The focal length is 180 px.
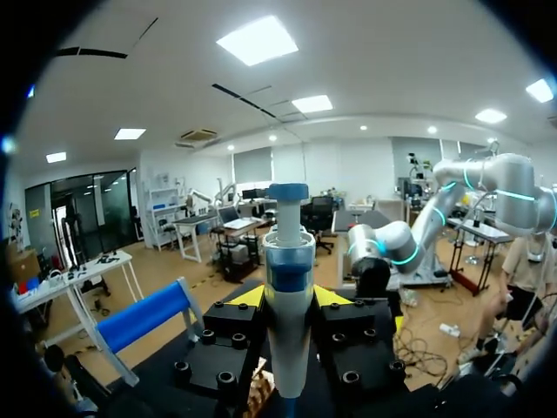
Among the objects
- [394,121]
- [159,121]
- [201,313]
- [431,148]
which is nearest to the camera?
[201,313]

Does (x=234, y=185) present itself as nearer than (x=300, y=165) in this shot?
Yes

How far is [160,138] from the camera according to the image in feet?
10.355

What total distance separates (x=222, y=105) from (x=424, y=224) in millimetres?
3086

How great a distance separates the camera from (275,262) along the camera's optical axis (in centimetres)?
8.5

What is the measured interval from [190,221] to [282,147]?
11.876 ft

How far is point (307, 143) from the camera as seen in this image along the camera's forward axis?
512.2 cm

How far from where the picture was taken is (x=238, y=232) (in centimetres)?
212.3

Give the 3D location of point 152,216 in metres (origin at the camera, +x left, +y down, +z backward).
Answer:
(3.205, -0.035, -3.568)

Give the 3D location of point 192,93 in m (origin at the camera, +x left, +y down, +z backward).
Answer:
(1.283, -1.688, -1.849)

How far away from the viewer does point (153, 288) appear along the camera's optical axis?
2.021 m

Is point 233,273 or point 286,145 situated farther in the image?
point 286,145

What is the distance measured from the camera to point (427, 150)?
12.978 feet

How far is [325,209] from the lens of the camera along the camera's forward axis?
3.369m

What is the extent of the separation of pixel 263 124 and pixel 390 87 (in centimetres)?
277.8

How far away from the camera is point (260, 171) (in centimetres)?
574.2

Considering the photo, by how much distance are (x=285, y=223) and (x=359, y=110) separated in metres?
3.799

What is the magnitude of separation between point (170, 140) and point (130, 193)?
2455mm

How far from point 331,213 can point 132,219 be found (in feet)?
18.580

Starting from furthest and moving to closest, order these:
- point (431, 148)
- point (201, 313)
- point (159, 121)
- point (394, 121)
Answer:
1. point (431, 148)
2. point (394, 121)
3. point (159, 121)
4. point (201, 313)

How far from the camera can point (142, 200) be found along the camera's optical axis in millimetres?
3666

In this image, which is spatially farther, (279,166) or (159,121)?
(279,166)

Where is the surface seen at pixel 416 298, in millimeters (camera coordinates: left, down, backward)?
(-1401, 873, -1508)
